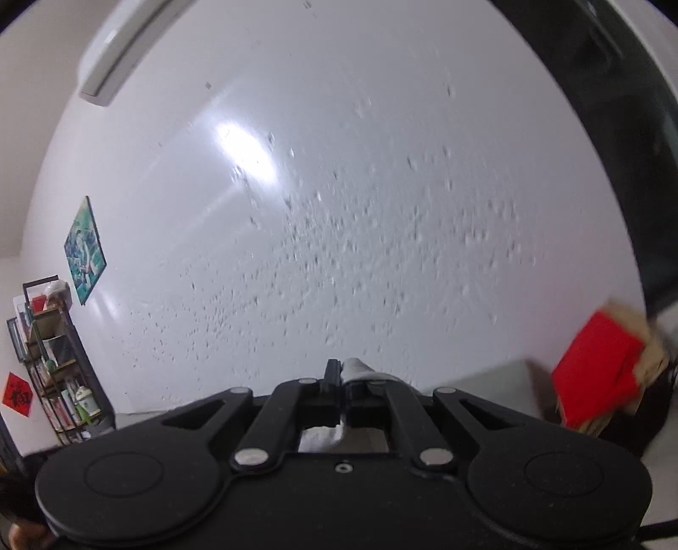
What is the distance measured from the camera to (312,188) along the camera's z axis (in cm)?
78.8

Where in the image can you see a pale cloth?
(358, 369)

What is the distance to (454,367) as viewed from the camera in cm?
75.0

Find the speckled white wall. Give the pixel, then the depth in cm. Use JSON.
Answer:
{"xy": [360, 212], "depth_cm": 75.6}

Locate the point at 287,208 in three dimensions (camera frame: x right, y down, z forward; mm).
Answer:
(-160, -231, 822)

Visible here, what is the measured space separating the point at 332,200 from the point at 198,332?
2.211 feet

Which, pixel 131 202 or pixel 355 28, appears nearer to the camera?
pixel 355 28

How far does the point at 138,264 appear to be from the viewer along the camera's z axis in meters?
1.110

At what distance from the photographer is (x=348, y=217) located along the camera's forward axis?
770 mm

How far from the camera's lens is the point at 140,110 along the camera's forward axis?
97.4 cm

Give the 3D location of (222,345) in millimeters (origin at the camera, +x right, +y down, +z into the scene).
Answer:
(-422, 175, 1006)

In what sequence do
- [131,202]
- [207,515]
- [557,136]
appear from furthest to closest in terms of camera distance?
[131,202], [557,136], [207,515]

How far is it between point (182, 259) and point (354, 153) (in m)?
0.698

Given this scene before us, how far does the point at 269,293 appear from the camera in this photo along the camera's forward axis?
89.4cm

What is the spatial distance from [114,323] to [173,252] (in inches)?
27.21

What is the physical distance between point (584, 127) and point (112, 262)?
183.0 centimetres

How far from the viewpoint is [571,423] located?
452 mm

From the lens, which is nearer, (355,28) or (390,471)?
(390,471)

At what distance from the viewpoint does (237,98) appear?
0.812 meters
